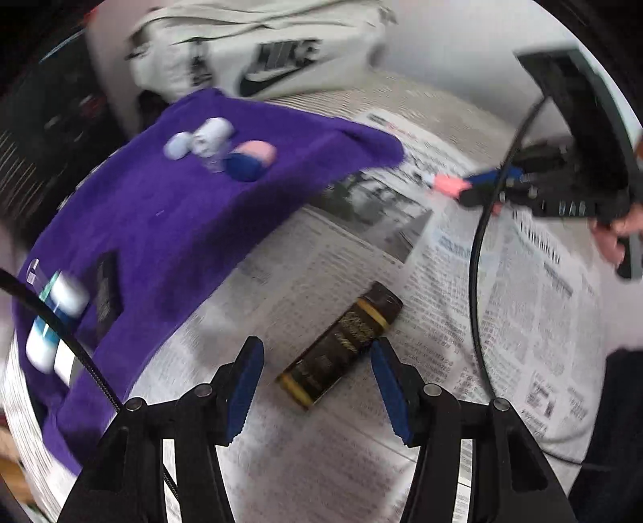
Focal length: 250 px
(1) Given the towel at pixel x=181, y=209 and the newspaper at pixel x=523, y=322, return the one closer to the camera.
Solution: Should be the newspaper.
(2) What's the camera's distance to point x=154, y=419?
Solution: Looks like 6.1 centimeters.
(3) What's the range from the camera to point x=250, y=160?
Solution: Roughly 16.7 centimeters from the viewpoint.
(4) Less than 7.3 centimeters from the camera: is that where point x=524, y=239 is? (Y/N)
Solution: N
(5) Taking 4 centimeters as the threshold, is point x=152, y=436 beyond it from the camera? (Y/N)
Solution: Y
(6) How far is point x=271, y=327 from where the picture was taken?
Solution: Maybe 13.3 centimeters.
